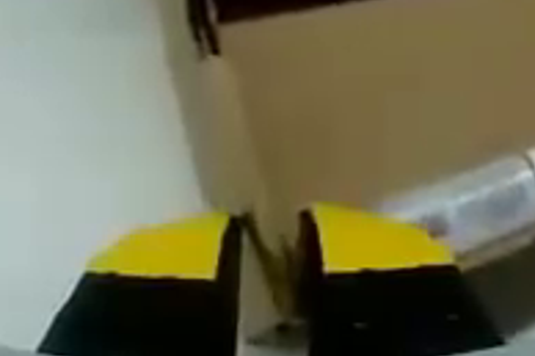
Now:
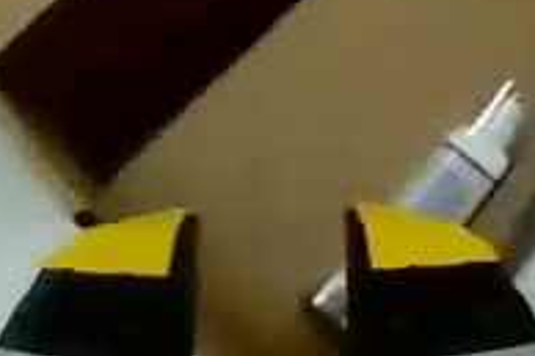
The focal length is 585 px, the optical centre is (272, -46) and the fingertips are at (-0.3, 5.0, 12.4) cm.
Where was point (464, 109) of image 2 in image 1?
out of view
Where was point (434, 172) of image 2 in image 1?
[505, 180]
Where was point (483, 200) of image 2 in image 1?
[533, 223]
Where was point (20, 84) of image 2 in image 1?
out of view
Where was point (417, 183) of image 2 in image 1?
[484, 182]
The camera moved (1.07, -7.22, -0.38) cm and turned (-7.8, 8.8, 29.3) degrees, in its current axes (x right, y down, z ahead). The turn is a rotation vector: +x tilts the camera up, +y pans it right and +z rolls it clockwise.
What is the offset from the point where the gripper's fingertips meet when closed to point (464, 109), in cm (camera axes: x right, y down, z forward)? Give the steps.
Same point in image 1: out of view, so can't triangulate
Depth ≈ 24.3 cm
Right of the camera ≈ 8.5 cm
Down from the camera ≈ 6.9 cm
From the fingertips = (right, down, depth) − fingertips = (8.5, 6.9, 24.3) − (-0.3, 5.0, 12.4) = (8.8, 1.9, 11.9) cm
Is that point where the fingertips would close? no
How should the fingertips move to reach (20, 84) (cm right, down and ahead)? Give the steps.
Same point in image 1: out of view, so can't triangulate
Depth ≈ 18.8 cm
Right of the camera ≈ -8.8 cm
Down from the camera ≈ 4.6 cm
From the fingertips = (right, down, depth) − fingertips = (-8.8, 4.6, 18.8) − (-0.3, 5.0, 12.4) = (-8.5, -0.4, 6.4) cm
Is that point where the fingertips would close? no
